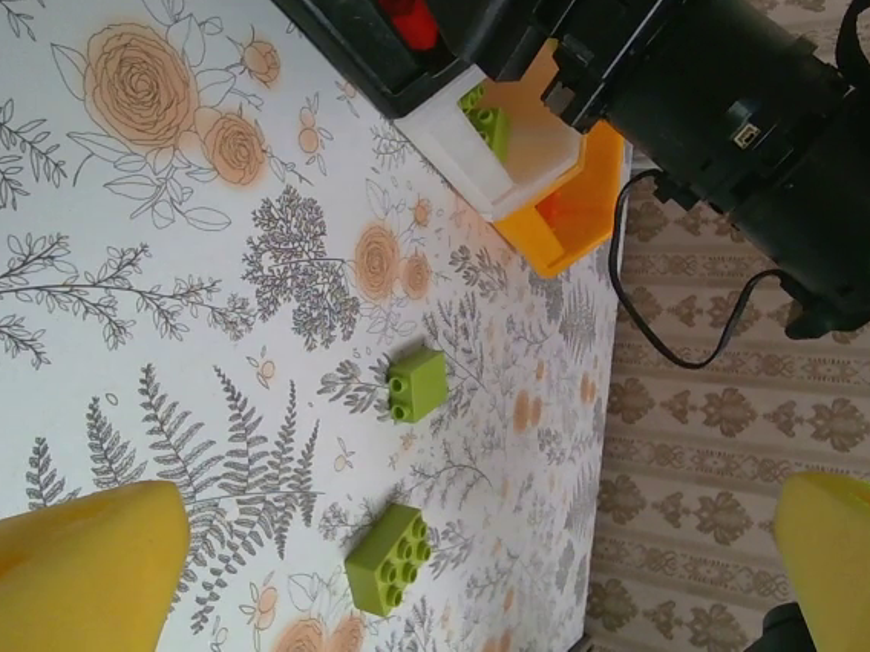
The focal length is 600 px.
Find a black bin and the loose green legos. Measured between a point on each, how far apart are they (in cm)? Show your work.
Black bin: at (357, 9), depth ≈ 23.1 cm
Loose green legos: at (417, 383), depth ≈ 33.2 cm
Difference across the image ≈ 16.2 cm
Depth difference = 33.2 − 23.1 = 10.1 cm
Straight-line distance = √(difference across the image² + depth difference²) = √(16.2² + 10.1²) = 19.1 cm
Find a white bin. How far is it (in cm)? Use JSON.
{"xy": [510, 170], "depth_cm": 37.4}
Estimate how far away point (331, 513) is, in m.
0.291
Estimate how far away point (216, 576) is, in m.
0.229
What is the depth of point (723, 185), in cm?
19.0
